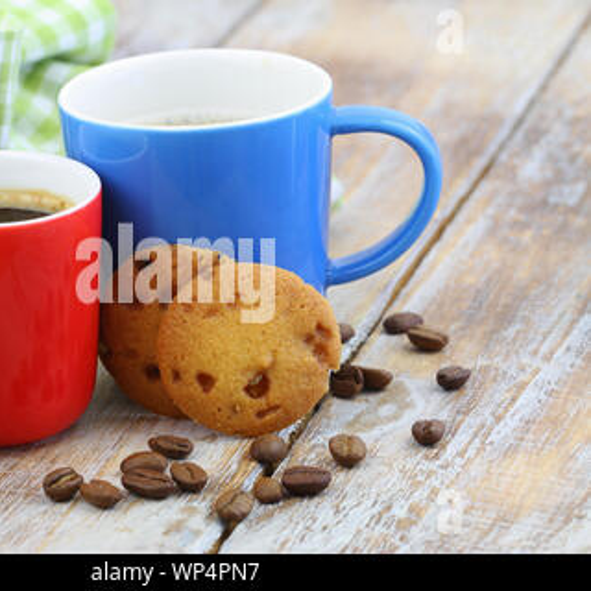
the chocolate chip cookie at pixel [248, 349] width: 49mm
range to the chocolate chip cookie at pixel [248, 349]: 499mm
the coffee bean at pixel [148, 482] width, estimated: 7mm
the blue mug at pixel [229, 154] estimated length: 107mm
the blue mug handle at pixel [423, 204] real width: 36mm
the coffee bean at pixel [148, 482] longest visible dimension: 14mm
